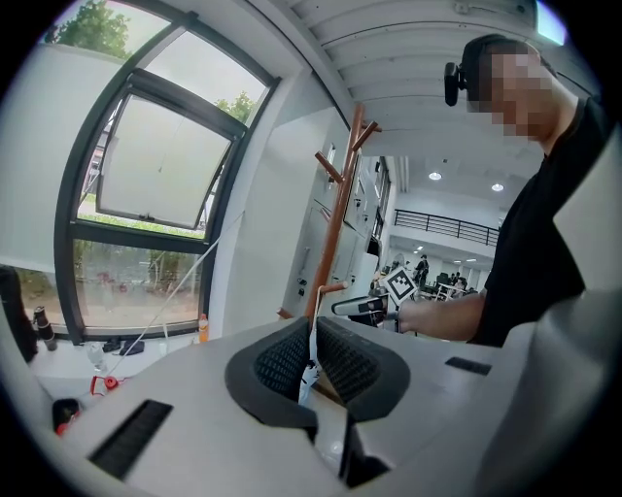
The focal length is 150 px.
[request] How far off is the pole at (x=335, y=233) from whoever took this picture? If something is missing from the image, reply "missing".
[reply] 375 mm
